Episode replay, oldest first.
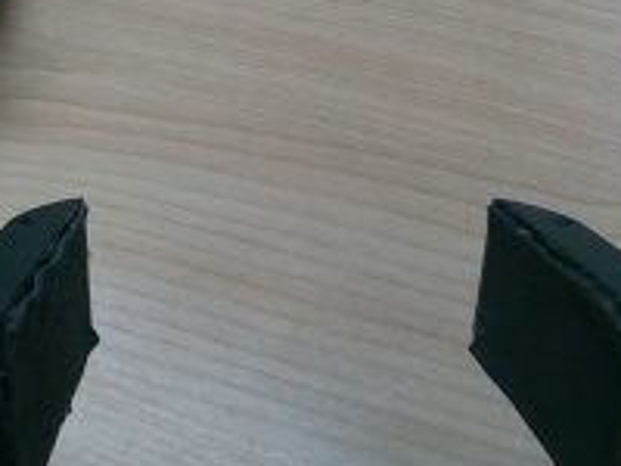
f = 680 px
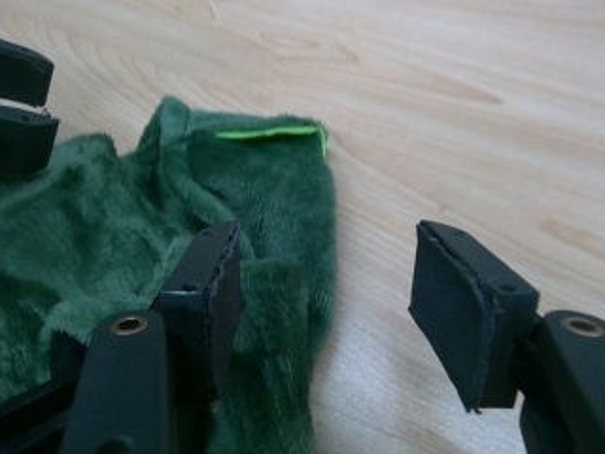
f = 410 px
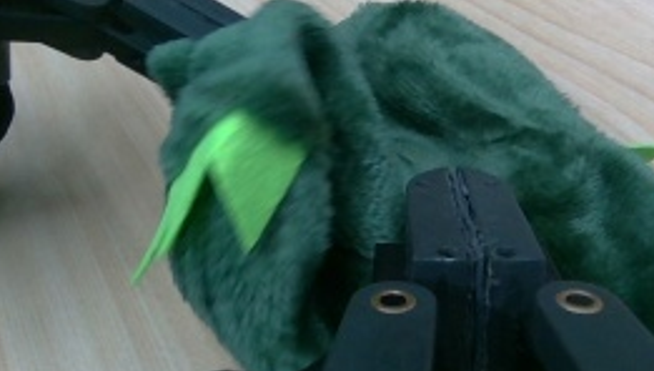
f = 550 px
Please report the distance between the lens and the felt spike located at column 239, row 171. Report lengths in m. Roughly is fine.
0.10 m
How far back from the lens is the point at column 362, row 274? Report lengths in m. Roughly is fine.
0.11 m
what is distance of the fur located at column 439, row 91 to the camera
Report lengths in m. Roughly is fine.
0.14 m
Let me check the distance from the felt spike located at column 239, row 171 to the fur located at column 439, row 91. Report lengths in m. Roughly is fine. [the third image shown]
0.06 m
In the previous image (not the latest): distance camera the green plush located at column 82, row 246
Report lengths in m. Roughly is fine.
0.14 m
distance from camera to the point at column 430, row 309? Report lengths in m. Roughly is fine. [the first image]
0.16 m
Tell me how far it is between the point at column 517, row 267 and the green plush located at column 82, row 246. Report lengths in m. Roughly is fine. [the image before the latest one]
0.15 m
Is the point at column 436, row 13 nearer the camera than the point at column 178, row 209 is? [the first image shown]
No
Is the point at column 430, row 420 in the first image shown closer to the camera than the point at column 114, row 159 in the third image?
Yes
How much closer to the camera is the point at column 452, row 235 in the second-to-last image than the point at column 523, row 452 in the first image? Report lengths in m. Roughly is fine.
0.05 m
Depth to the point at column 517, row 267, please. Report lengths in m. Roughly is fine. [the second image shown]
0.14 m
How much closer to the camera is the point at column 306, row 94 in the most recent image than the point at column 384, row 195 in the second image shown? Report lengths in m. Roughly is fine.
0.06 m
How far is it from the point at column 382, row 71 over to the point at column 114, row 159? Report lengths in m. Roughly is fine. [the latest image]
0.16 m
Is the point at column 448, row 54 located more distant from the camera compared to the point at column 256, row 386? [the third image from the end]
Yes
